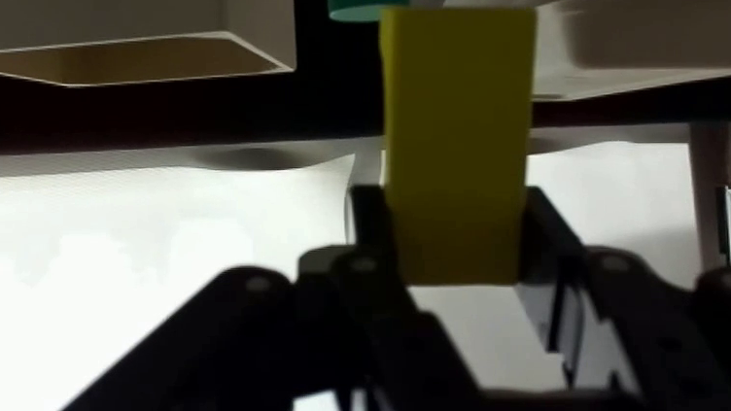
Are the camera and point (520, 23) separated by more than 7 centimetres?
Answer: Yes.
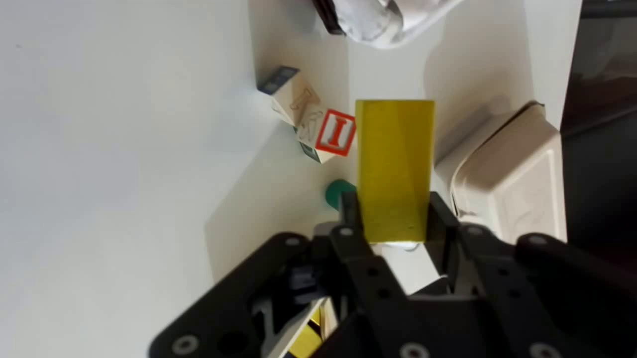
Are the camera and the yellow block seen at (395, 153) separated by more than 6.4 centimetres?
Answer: Yes.
